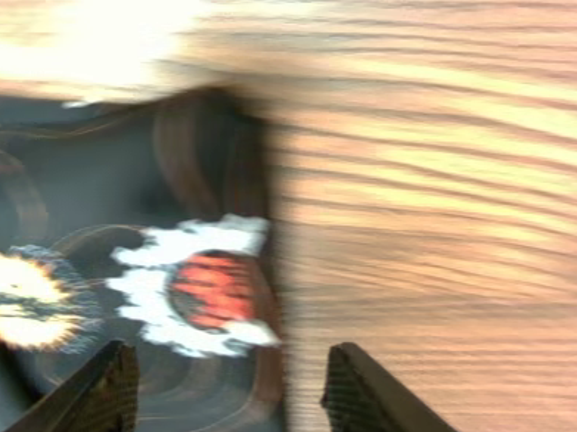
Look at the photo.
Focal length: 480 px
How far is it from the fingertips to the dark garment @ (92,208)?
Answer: 5.8 centimetres.
